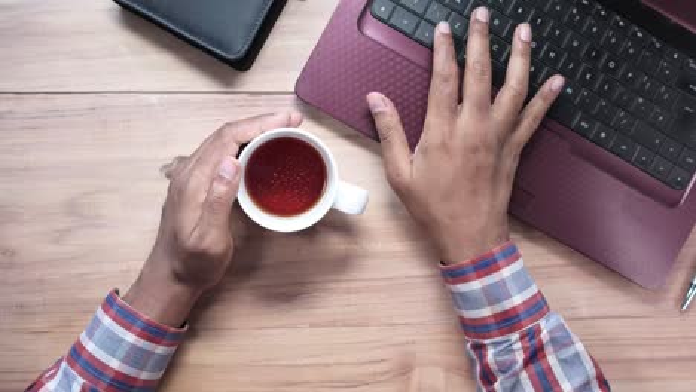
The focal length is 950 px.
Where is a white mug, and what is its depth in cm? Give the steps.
Position in the image: (326, 201)
Edge pixels: (243, 172), (366, 204)
Span in pixels = sqrt((366 - 243)^2 + (204 - 172)^2) = 127 px
Real span ≈ 9.9 cm
Depth = focal length * real span / span in pixels = 950 * 9.9 / 127 = 74.1 cm
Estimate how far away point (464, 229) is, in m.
0.78
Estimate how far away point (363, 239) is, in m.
0.81
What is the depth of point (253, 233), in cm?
80.2
